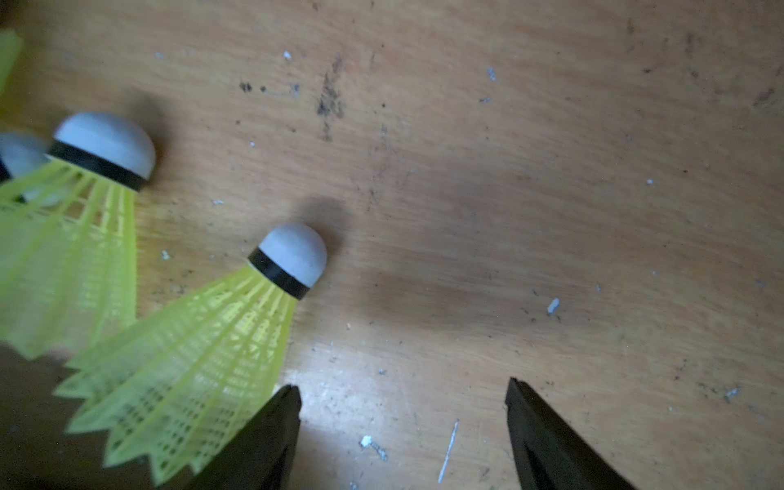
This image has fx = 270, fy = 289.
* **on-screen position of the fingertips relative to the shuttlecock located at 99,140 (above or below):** below
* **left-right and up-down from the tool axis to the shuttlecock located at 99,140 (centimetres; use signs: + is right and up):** [-11, 7]
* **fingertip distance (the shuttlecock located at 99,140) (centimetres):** 14
